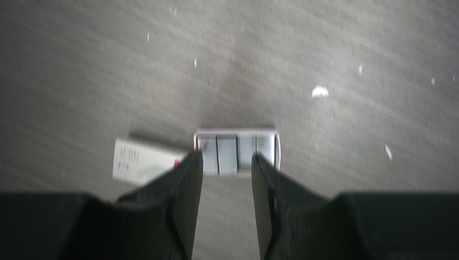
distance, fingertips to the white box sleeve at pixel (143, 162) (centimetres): 6
